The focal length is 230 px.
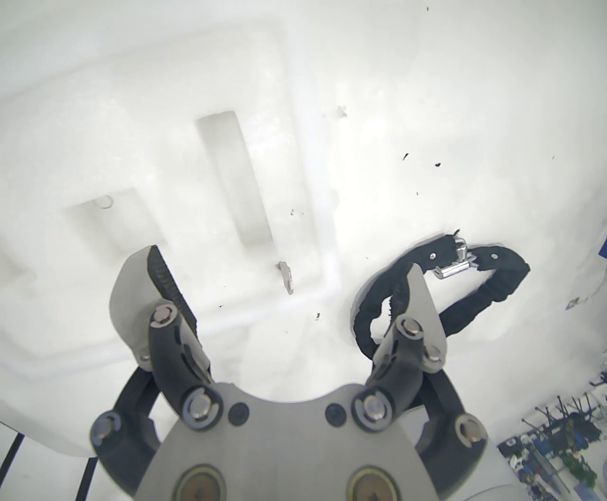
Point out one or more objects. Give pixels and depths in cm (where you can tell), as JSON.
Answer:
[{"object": "key", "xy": [287, 284]}, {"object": "white foam tray", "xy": [118, 95], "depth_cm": 13.4}]

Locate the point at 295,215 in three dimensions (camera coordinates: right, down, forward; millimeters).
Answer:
(5, -34, 199)

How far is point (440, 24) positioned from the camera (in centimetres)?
14.4

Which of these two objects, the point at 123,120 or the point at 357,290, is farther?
the point at 357,290

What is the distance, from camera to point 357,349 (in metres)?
0.326

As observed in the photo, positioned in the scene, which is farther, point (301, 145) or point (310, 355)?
point (310, 355)

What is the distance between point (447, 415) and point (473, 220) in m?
0.250

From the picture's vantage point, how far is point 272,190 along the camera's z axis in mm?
185

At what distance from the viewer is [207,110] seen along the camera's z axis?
0.149 metres

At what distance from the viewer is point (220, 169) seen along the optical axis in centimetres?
17.0

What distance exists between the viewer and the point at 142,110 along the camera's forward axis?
0.462ft

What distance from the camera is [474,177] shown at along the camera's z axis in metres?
0.214

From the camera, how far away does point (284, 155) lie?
173mm

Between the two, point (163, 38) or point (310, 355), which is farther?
point (310, 355)

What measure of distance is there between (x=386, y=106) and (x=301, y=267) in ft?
0.506

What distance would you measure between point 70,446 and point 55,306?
0.327 meters

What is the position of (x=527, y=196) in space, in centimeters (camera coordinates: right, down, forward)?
(27.0, -6.6, 24.0)

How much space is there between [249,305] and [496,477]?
0.531 meters
